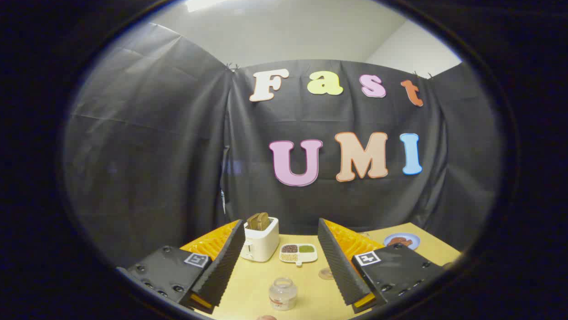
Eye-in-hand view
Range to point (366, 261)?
56 millimeters.
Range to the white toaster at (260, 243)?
434 millimeters.
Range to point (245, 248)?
445 millimeters.
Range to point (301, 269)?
399 millimeters.
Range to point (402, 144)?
749 millimeters.
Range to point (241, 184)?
862 millimeters.
